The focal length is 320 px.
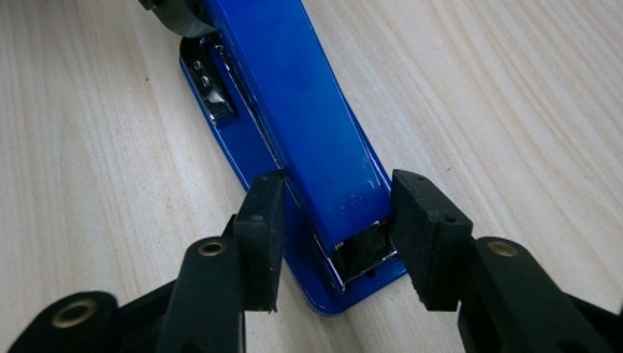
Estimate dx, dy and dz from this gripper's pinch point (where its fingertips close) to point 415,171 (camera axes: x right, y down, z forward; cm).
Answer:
(3.6, -0.9, 2.6)

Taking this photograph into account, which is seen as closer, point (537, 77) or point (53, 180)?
point (53, 180)

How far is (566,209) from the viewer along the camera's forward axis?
0.135 m

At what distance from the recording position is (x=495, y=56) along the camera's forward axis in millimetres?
157

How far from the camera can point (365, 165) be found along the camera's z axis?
8.7 centimetres

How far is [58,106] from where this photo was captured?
0.142 m

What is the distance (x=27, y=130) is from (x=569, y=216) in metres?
0.237

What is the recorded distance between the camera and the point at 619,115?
0.149 meters

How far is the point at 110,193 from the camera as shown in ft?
0.433

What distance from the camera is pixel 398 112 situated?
0.146 m

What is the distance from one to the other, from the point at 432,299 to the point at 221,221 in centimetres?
8.6

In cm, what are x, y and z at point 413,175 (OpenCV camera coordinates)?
(2.9, 0.0, 9.1)

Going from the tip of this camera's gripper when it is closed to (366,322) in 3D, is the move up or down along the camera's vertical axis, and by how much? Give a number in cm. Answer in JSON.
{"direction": "down", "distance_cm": 4.9}

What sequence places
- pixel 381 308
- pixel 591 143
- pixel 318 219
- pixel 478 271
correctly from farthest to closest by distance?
1. pixel 591 143
2. pixel 381 308
3. pixel 318 219
4. pixel 478 271

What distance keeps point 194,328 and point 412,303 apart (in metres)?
0.097

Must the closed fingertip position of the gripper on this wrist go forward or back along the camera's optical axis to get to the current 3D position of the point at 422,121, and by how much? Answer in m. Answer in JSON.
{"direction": "forward", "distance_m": 0.033}

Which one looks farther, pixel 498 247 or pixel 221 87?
pixel 221 87

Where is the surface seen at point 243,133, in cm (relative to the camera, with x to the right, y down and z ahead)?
(-2.9, -1.8, 13.6)

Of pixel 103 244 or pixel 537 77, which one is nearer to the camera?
pixel 103 244

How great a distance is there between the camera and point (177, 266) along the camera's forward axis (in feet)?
0.407

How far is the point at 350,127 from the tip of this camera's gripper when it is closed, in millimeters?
33

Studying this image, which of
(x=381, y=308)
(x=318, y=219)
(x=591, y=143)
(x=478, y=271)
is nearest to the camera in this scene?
(x=478, y=271)

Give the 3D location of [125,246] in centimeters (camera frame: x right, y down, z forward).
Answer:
(-7.4, 2.8, 12.6)

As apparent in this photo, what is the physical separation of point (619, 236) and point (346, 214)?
12.8cm

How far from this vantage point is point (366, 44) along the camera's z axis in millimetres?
156

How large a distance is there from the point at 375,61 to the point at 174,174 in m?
0.106

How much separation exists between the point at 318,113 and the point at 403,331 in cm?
8.9
